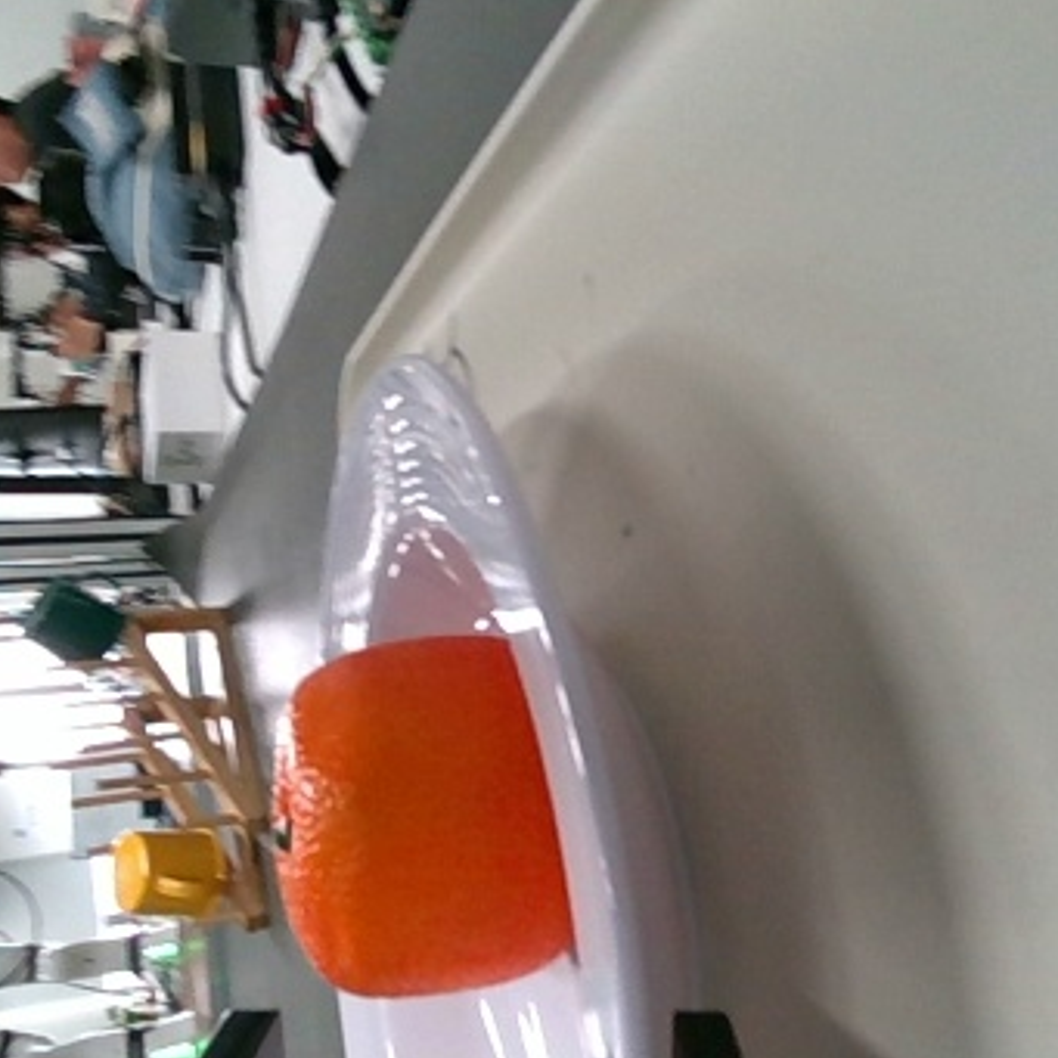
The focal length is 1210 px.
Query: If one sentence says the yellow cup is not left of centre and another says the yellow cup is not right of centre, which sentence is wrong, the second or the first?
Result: The first.
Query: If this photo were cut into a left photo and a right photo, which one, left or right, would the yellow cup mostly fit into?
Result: Left.
